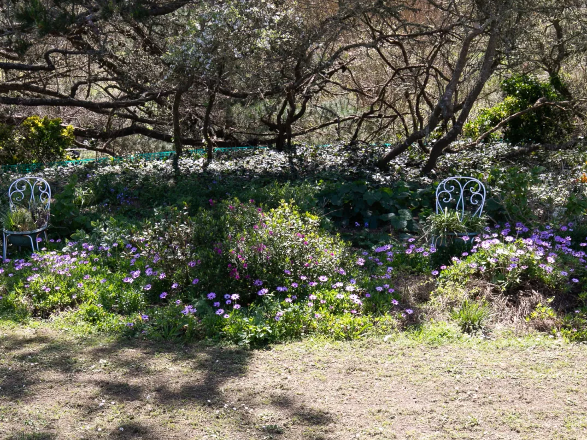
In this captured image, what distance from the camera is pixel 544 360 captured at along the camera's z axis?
426 centimetres

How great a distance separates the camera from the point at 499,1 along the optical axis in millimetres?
7808

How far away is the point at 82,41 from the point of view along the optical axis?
8845mm

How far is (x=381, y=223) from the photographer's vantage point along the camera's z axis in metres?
6.78

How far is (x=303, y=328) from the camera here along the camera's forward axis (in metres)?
4.58

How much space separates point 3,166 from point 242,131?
3215 mm

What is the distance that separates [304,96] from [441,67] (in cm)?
324

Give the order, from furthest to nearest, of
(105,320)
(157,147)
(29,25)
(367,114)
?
(157,147) → (367,114) → (29,25) → (105,320)

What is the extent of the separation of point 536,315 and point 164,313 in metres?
2.45

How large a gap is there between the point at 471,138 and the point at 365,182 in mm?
3548

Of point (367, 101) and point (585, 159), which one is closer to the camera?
point (585, 159)

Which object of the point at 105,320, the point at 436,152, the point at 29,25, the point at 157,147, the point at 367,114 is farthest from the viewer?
the point at 157,147

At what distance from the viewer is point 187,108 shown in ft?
31.6

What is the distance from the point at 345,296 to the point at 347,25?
4.32m

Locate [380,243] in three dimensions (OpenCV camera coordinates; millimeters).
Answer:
(726, 201, 6100)

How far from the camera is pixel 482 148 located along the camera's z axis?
928cm

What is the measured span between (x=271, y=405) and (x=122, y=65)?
639cm

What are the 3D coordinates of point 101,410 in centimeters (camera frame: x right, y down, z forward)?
(-96, 95, 352)

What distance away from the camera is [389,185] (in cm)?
739

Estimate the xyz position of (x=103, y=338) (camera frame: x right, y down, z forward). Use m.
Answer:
(-1.21, 0.76, 4.53)

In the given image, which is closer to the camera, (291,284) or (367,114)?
(291,284)

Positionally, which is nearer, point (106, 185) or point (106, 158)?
point (106, 185)

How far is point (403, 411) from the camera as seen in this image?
356 centimetres
